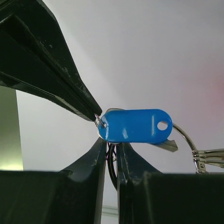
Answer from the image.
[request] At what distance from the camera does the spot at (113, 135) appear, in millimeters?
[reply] 101 millimeters.
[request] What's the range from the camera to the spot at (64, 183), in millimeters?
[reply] 32 millimeters.
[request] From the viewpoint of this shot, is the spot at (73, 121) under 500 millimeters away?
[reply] No.
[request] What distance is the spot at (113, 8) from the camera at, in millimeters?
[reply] 670 millimeters.
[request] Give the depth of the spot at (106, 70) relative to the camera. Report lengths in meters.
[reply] 0.723 meters.
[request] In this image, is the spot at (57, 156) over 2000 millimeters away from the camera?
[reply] No.
